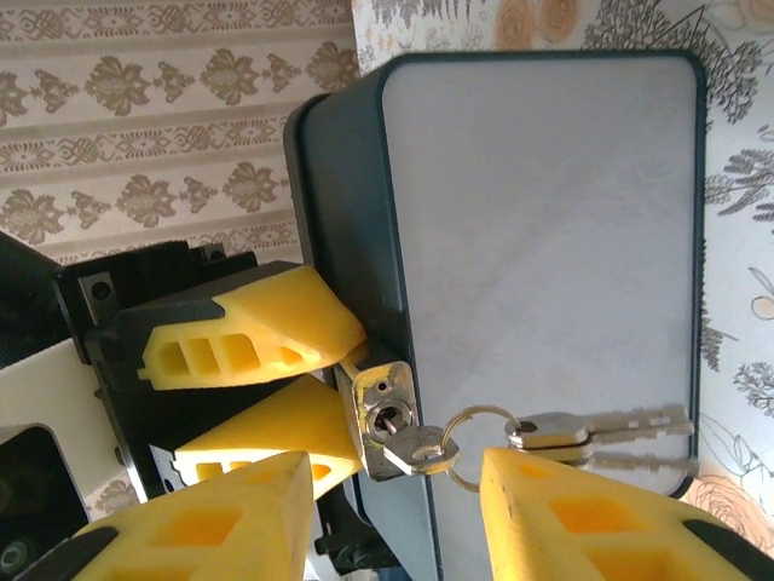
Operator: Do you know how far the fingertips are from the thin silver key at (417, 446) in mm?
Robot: About 13mm.
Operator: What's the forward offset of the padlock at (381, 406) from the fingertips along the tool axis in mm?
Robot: About 21mm.
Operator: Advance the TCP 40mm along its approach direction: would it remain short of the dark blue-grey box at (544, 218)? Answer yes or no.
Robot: Yes.
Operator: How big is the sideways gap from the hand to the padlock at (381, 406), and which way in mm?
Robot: 3mm to the left.
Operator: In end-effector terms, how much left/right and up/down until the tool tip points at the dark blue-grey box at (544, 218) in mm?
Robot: 44mm to the right, 33mm up.
